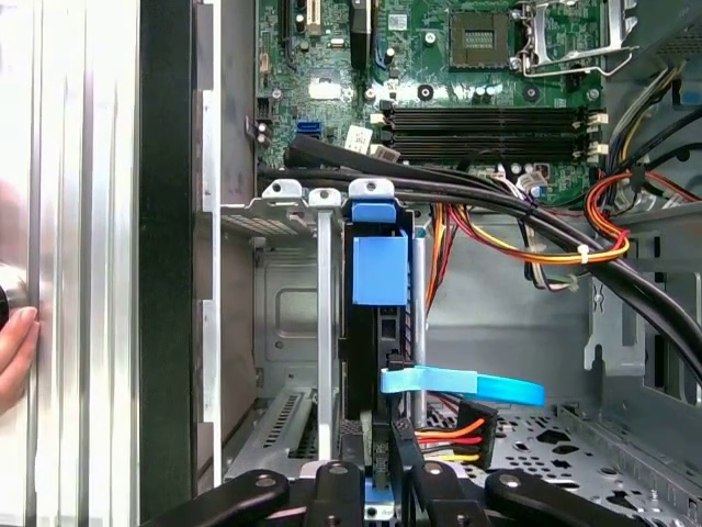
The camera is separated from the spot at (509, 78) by 30.5 cm.
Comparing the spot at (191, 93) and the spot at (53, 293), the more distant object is the spot at (53, 293).
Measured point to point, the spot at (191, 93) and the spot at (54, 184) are 24.4 cm apart.
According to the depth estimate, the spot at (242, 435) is 26.4 cm from the camera.
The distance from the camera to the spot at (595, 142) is 28.9 cm.
